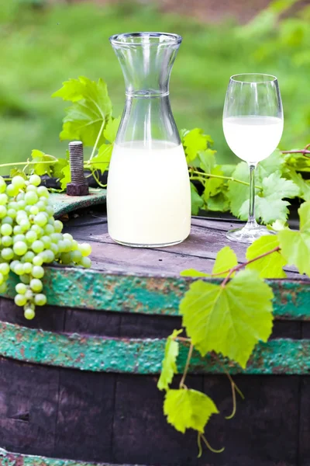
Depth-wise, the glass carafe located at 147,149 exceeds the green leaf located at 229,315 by 0.22 m.
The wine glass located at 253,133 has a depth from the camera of 1.40 m.
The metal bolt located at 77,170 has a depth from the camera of 1.47 m.
